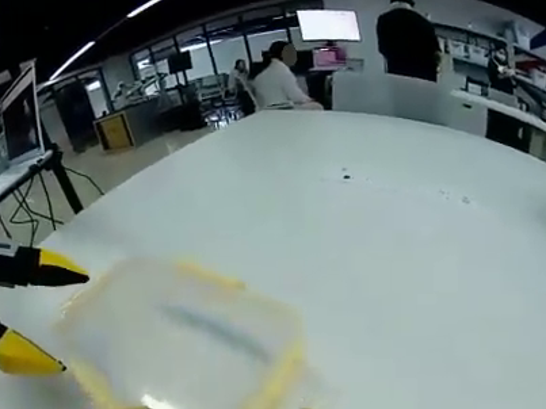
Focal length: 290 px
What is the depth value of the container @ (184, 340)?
approximately 8.8 inches

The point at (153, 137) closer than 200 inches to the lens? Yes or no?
yes

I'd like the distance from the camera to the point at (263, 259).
approximately 12.3 inches

